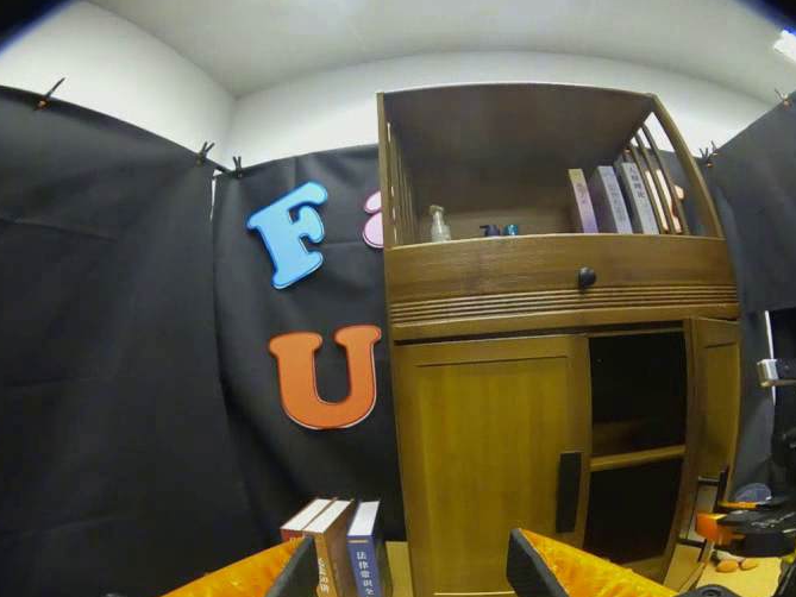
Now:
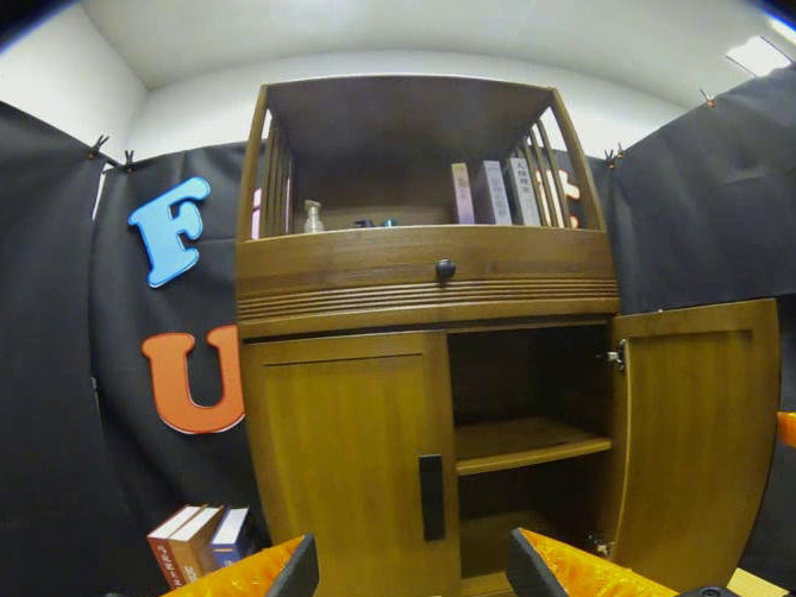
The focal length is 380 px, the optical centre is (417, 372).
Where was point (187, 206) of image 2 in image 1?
[306, 210]
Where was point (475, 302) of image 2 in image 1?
[612, 308]
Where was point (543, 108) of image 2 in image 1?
[646, 113]
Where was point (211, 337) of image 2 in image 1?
[338, 336]
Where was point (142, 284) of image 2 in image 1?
[266, 286]
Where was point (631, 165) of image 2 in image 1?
[727, 165]
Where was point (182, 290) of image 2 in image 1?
[308, 292]
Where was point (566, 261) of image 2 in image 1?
[693, 268]
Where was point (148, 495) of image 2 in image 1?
[268, 487]
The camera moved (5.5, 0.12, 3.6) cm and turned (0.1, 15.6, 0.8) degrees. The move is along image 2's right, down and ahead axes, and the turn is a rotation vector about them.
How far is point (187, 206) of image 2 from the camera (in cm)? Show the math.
Same point in image 1: (306, 210)
Lens distortion: too large to triangulate
Depth by eye ~ 81.4 cm
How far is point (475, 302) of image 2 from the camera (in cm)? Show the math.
Same point in image 1: (612, 308)
Lens distortion: too large to triangulate
Depth by eye ~ 47.4 cm
